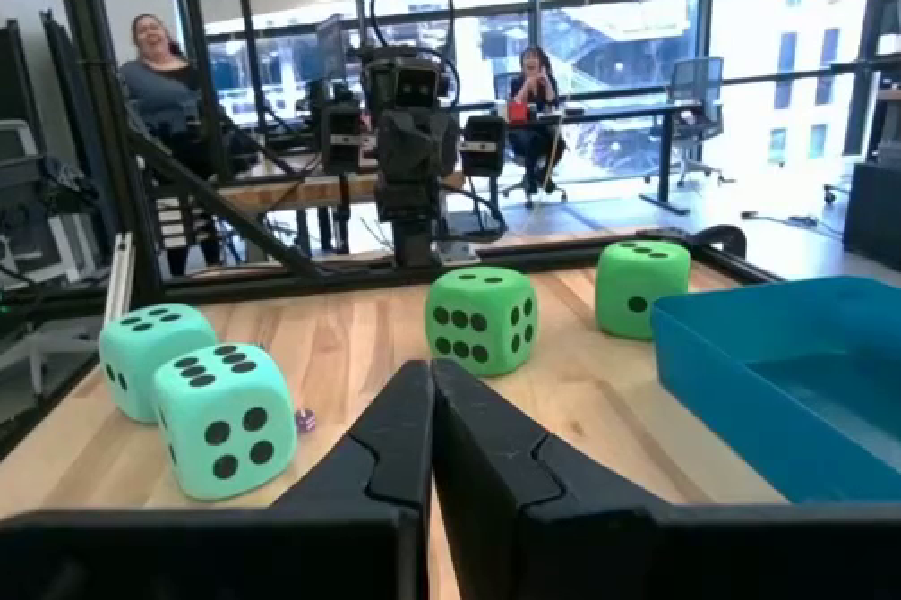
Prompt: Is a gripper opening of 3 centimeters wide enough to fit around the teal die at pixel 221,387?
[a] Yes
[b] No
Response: b

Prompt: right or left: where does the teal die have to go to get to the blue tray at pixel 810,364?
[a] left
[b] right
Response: b

